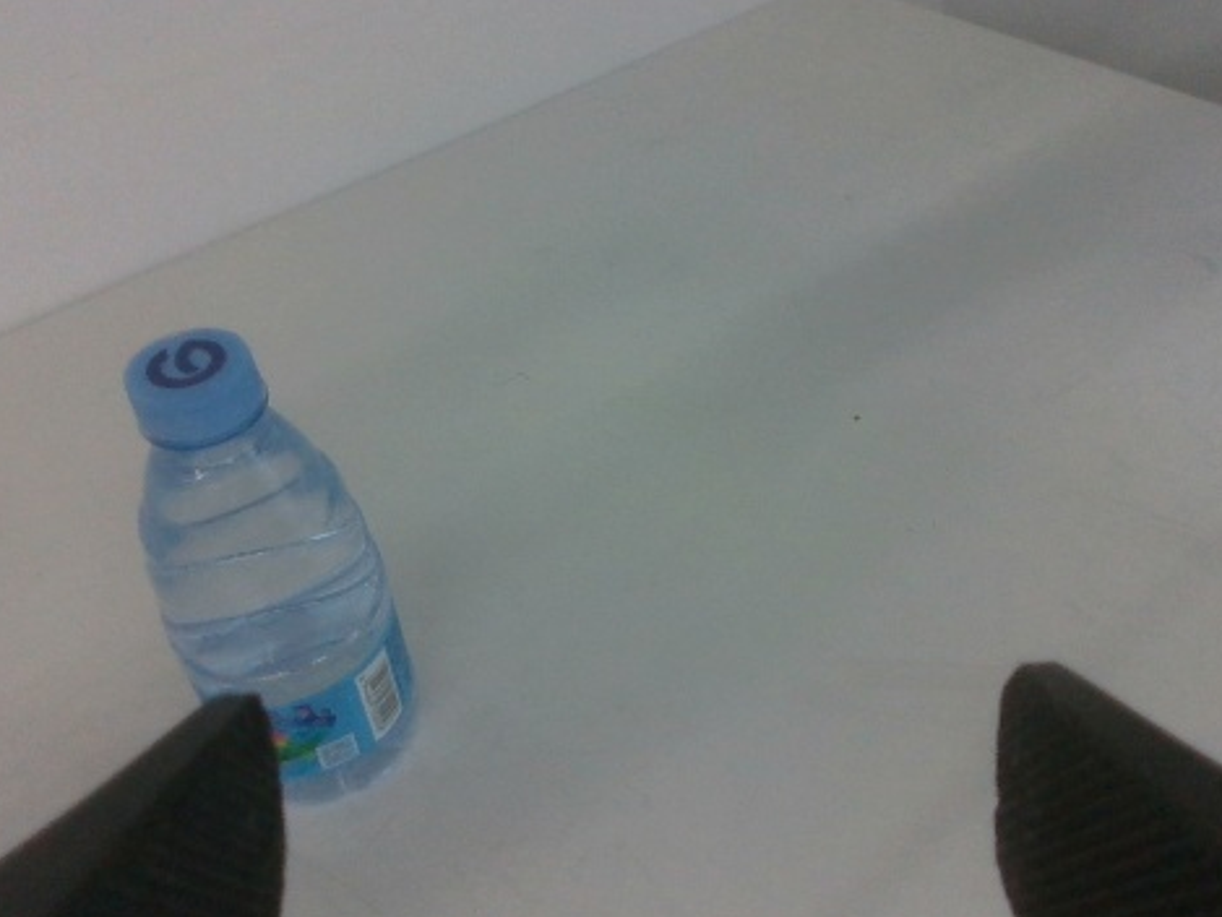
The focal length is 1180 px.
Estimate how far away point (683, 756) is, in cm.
38.7
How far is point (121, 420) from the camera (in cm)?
54.7
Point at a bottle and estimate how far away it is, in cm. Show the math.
Position in the image: (267, 574)
Edges: (158, 598), (365, 529)
Apparent size = sqrt((365 - 158)^2 + (598 - 529)^2) = 218 px
Real size ≈ 5.7 cm
Distance = focal length * real size / apparent size = 1180 * 5.7 / 218 = 30.9 cm
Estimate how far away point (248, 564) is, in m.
0.310
